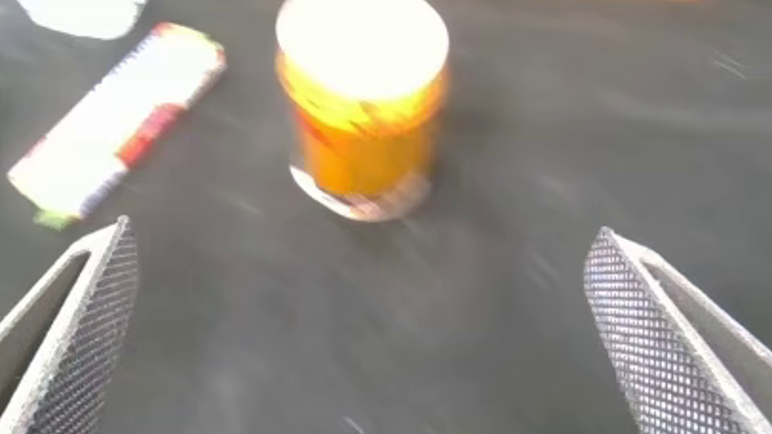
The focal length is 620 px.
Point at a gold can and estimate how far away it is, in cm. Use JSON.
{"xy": [364, 98], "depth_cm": 23.5}
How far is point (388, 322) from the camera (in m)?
0.281
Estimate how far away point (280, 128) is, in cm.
33.6
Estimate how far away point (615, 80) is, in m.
0.332
